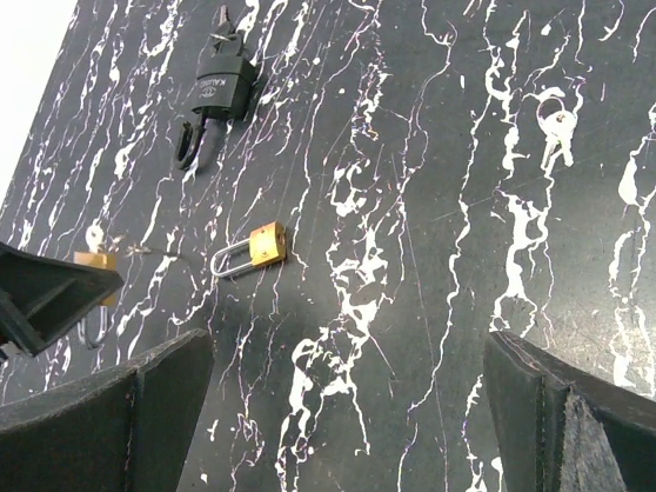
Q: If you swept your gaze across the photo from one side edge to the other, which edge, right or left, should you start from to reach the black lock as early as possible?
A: left
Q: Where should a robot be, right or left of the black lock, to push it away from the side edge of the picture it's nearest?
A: left
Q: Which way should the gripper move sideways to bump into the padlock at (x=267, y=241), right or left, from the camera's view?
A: left
